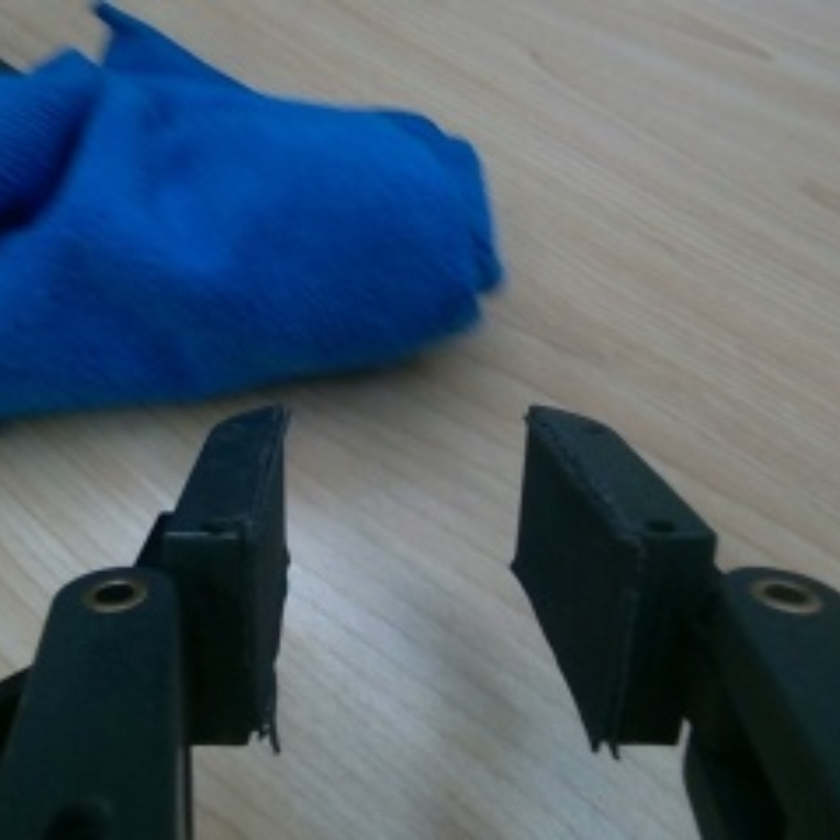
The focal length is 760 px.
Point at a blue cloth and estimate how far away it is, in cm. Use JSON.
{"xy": [82, 236], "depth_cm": 13.9}
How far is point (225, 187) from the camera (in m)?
0.146
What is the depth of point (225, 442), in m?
0.093
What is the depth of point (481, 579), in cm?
14.0
